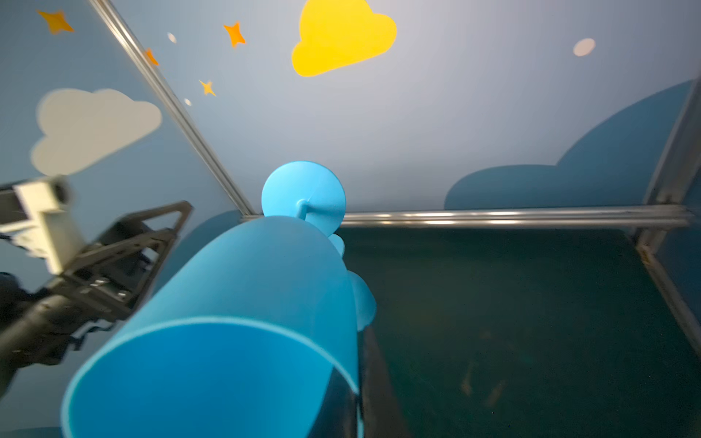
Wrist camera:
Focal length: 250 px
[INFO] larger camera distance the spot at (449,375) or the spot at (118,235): spot at (449,375)
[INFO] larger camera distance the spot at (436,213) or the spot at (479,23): spot at (436,213)
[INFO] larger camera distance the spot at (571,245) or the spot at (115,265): spot at (571,245)
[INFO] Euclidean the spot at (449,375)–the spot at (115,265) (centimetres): 54.3
